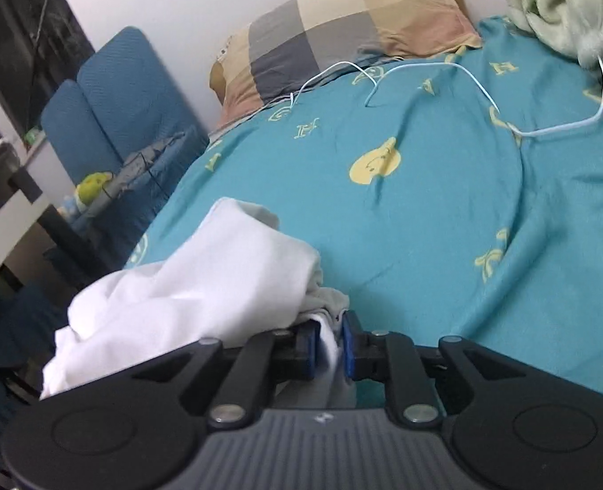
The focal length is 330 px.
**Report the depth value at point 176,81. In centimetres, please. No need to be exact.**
110 centimeters.

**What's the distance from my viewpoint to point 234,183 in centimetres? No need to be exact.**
49 centimeters.

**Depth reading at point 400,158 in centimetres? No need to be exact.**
33 centimeters.

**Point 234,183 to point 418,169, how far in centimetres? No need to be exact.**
28 centimeters.

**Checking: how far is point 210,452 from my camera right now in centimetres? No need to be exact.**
5 centimeters.

